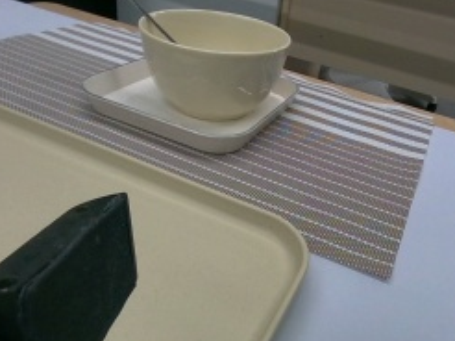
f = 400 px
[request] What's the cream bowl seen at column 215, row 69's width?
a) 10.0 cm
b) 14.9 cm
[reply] a
